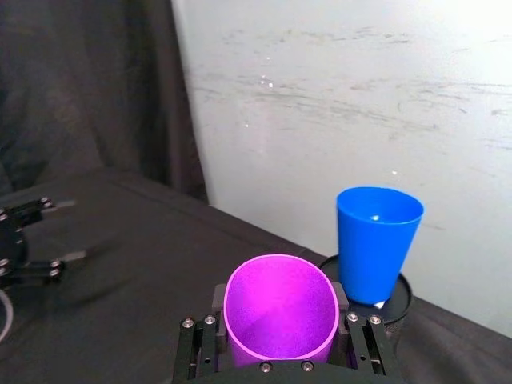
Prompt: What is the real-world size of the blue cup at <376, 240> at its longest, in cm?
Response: 9.4 cm

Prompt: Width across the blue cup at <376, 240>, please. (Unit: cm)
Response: 5.2 cm

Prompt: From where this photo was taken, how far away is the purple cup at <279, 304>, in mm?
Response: 169 mm

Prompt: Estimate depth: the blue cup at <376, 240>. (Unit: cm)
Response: 22.0 cm

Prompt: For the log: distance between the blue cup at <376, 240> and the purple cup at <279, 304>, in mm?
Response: 92 mm

